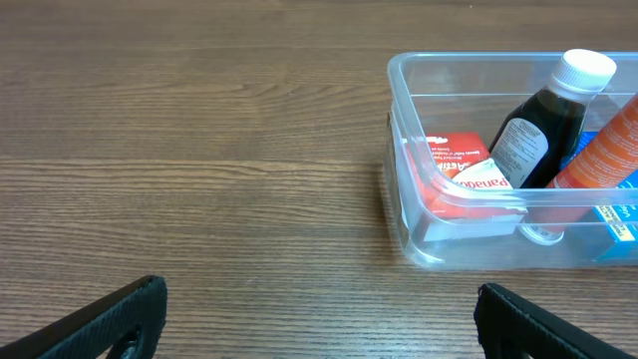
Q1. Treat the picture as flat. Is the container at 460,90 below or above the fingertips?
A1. above

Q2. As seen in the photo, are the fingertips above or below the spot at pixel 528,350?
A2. above

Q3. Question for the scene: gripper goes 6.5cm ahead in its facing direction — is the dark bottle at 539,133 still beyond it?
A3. yes

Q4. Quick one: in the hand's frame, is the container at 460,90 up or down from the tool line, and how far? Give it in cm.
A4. 2.4cm up

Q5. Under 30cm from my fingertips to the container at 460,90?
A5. yes

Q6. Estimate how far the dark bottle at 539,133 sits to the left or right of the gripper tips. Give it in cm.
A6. 15.5cm right

